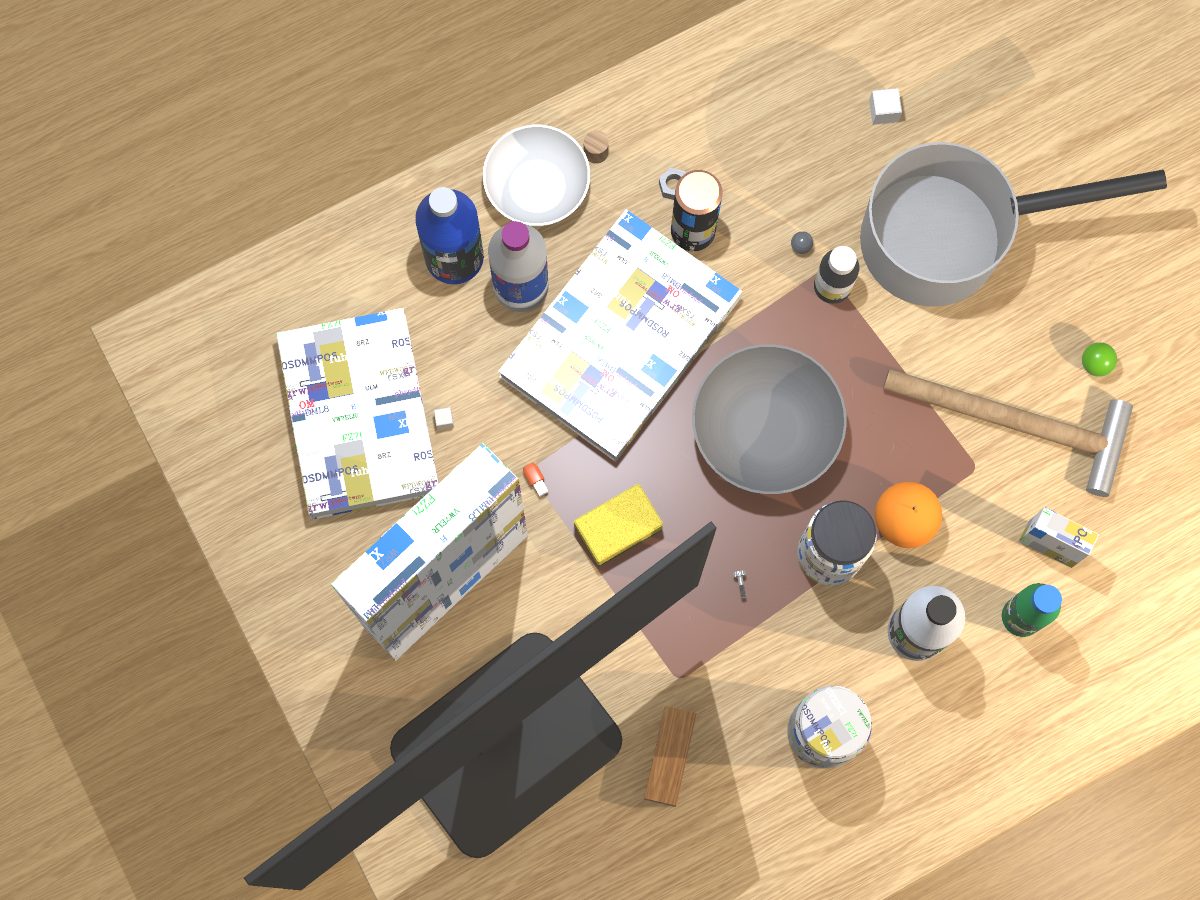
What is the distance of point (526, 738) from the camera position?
7.169 ft

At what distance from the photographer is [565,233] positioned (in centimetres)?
233.3

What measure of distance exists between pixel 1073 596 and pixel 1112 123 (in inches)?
22.80

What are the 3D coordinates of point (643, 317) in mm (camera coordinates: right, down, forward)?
(50, -153, 2280)

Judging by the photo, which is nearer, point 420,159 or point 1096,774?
point 1096,774

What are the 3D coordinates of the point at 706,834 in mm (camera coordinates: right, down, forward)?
(117, 423, 2172)

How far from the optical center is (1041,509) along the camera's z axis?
86.18 inches

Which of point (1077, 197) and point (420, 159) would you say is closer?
point (1077, 197)

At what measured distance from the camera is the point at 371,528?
2249 millimetres

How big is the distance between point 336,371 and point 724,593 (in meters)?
0.511

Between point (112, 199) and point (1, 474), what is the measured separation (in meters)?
0.482

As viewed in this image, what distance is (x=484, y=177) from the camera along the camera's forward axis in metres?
2.305

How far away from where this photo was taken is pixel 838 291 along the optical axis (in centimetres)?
226.8

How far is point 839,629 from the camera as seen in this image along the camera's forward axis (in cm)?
222.5

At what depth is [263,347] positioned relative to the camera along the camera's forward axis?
90.48 inches

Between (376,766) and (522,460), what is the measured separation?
0.383m

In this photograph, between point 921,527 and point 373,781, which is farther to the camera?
point 921,527
